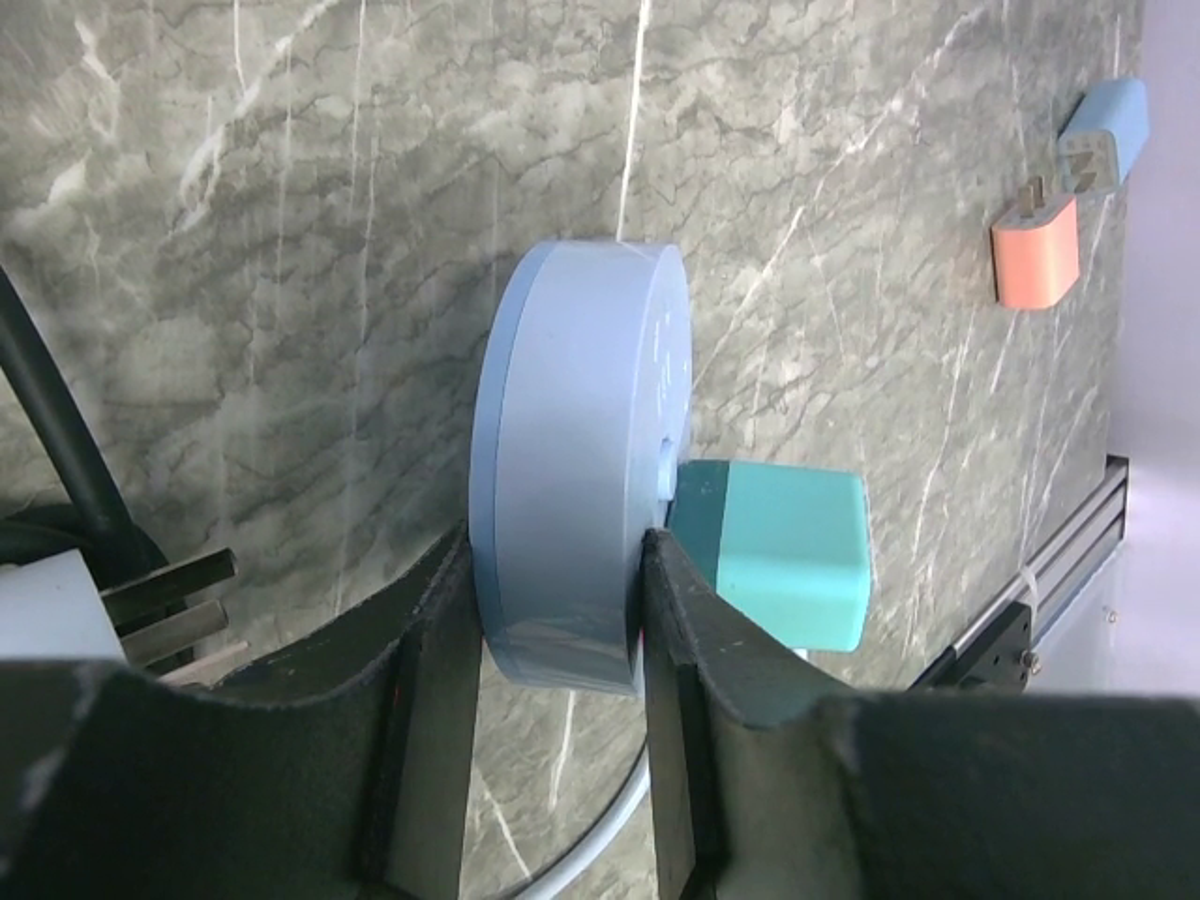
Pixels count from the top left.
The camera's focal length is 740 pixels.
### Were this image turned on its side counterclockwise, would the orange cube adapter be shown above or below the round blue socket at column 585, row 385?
above

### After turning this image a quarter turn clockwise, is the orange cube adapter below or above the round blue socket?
below

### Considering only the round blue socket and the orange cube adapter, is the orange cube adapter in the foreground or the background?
the background

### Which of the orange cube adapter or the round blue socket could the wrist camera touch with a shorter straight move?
the round blue socket

